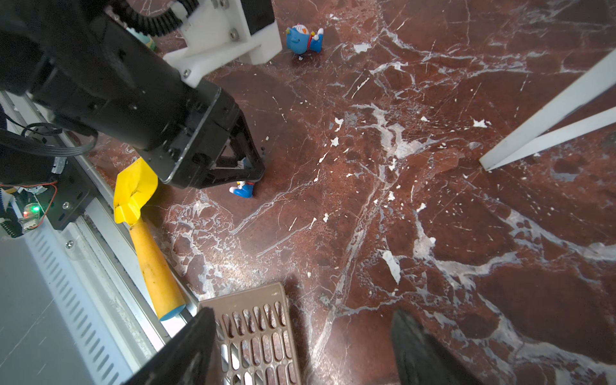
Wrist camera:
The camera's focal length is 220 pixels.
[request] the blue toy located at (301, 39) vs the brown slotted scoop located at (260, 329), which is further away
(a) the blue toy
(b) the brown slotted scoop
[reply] a
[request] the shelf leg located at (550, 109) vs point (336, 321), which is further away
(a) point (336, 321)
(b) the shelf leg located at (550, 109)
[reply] a
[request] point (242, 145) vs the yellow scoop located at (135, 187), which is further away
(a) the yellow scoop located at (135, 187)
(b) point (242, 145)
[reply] a
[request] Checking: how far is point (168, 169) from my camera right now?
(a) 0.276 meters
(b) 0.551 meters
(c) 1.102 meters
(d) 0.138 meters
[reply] d
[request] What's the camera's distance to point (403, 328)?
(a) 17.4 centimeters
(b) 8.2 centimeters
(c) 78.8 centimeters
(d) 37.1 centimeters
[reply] b
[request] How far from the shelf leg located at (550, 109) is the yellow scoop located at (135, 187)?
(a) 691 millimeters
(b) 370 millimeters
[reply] b
